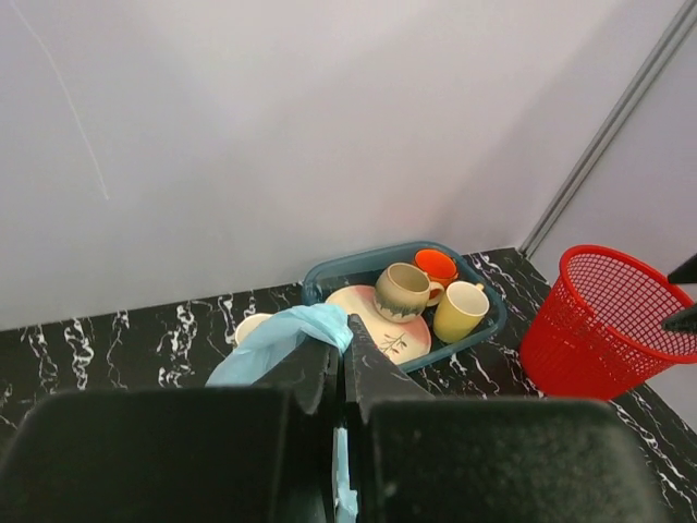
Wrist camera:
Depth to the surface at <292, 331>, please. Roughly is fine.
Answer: The surface at <292, 331> is at a depth of 12 cm.
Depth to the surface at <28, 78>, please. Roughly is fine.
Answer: The surface at <28, 78> is at a depth of 42 cm.
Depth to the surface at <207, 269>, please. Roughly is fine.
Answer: The surface at <207, 269> is at a depth of 72 cm.
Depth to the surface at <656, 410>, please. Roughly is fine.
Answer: The surface at <656, 410> is at a depth of 82 cm.
